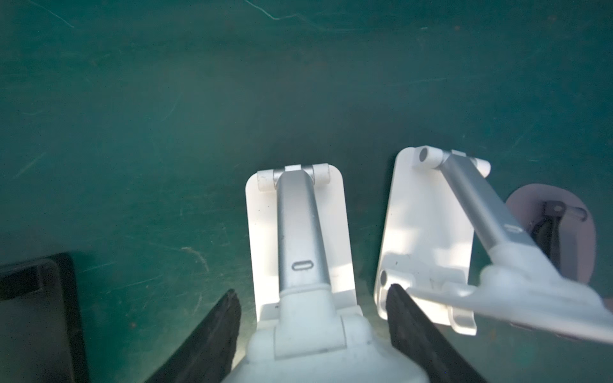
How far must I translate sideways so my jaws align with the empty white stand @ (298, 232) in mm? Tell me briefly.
Approximately 4 mm to the left.
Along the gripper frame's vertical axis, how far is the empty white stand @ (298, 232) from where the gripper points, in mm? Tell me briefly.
Move the gripper 30 mm up.
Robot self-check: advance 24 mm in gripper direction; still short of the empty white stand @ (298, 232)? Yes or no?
No
